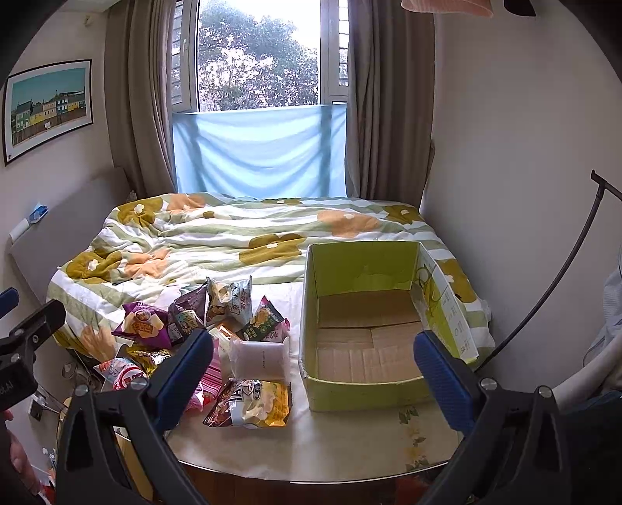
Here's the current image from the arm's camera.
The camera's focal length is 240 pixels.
Prompt: How far away does pixel x=428, y=100 sit from the point where this was shot? A rough figure will do. Don't use digits.
Response: one thousand one hundred seventy-six millimetres

Prompt: From where this photo was taken, how far away is pixel x=411, y=98? A rough figure will do. Don't use digits.
Response: one thousand one hundred sixty-five millimetres

Prompt: the depth at pixel x=188, y=300? A rough figure will do. Don't use digits.
Response: four hundred nineteen millimetres

Prompt: Depth of pixel x=412, y=204 from the viewer? A rough figure will do. Don't use digits.
Response: one thousand five hundred eight millimetres

Prompt: distance from camera to pixel x=231, y=146? A rough figure will do. Don't use digits.
Response: one thousand four hundred twelve millimetres

Prompt: Now find how far pixel x=384, y=75 is from pixel x=412, y=204. A rough figure will do. Don't use digits.
Response: nine hundred two millimetres

Prompt: Tell me how far into the scene pixel x=248, y=207 sits, measured from the camera. A rough figure will do. Don't use digits.
Response: one thousand two hundred fifty millimetres

